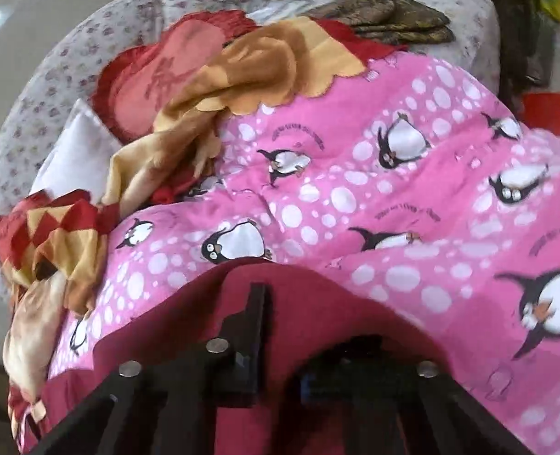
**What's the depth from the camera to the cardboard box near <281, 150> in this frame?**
No cardboard box in this image

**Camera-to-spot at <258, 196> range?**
Approximately 26.7 cm

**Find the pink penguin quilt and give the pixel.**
<417, 185>

